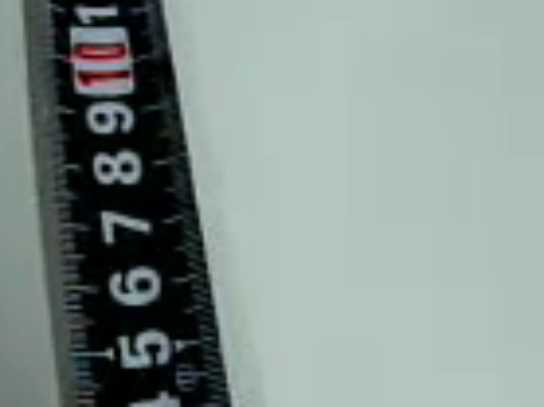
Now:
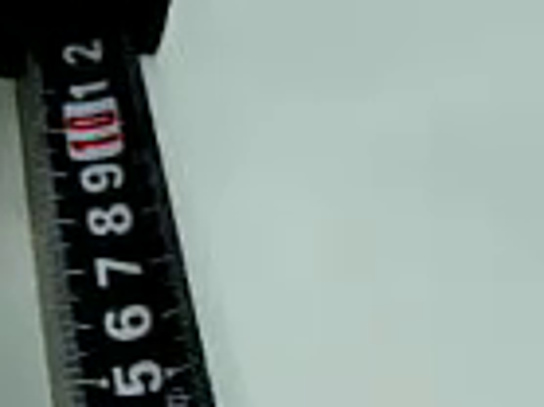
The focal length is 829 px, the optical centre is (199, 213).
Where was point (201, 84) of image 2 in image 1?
out of view
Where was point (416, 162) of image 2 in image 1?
out of view
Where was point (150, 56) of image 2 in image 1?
out of view
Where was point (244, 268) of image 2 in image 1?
out of view
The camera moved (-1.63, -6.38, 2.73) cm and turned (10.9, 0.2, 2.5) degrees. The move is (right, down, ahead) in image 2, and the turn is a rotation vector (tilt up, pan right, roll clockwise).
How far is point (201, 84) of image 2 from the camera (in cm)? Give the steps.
Same point in image 1: out of view, so can't triangulate
Estimated depth: about 17.8 cm
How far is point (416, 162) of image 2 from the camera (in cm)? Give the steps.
Same point in image 1: out of view, so can't triangulate
Estimated depth: about 16.9 cm
